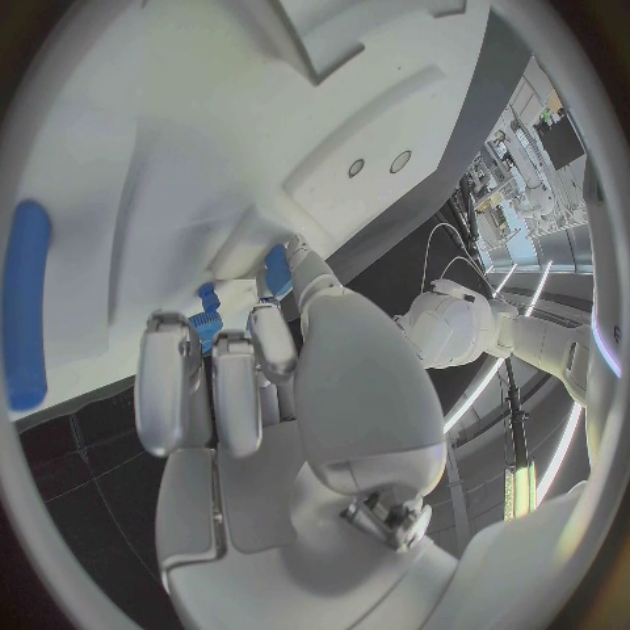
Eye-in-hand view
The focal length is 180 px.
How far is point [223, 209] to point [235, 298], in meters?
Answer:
About 0.110 m
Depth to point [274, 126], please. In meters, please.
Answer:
About 0.056 m
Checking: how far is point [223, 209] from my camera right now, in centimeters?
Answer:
About 7.7 cm
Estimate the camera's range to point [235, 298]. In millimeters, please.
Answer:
About 178 mm
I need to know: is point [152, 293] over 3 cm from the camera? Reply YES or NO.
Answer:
YES
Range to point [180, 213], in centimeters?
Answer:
About 6.0 cm
